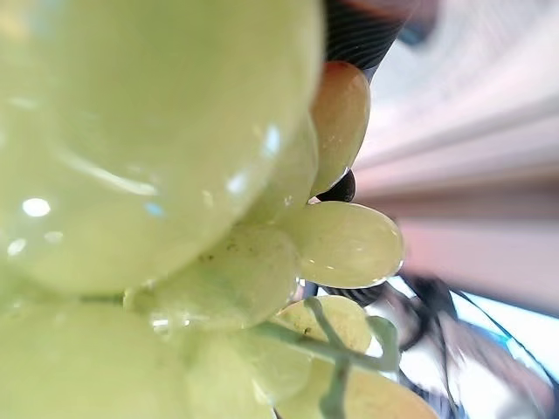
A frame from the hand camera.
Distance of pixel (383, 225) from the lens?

Its depth is about 6.9 cm.

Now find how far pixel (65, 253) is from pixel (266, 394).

It comes to 5.0 cm.

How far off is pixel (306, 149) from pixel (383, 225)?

Estimated: 2.8 cm.

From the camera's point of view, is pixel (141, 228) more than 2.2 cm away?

yep

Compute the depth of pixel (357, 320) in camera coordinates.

I'd say 6.8 cm.

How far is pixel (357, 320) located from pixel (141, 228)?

~5.4 cm

